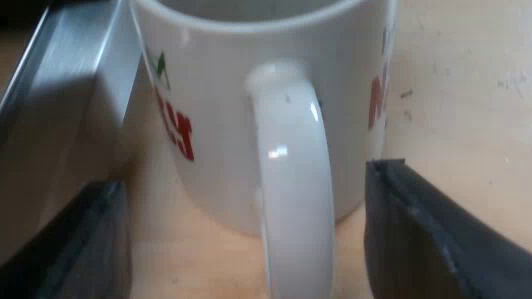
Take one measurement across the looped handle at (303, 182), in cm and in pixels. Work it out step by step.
True size ≈ 1.6 cm
Opposite edges: (261, 187), (331, 179)
Apparent size = √((331 − 261)² + (187 − 179)²) = 70 px
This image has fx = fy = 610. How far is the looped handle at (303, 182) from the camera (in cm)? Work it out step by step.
Depth = focal length × true size ÷ apparent size = 610 × 1.6 ÷ 70 = 13.9 cm
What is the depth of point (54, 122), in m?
0.192
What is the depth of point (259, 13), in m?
0.231
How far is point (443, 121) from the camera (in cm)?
24.7
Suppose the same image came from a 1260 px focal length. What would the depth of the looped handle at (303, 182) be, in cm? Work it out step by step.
Depth = focal length × true size ÷ apparent size = 1260 × 1.6 ÷ 70 = 28.8 cm
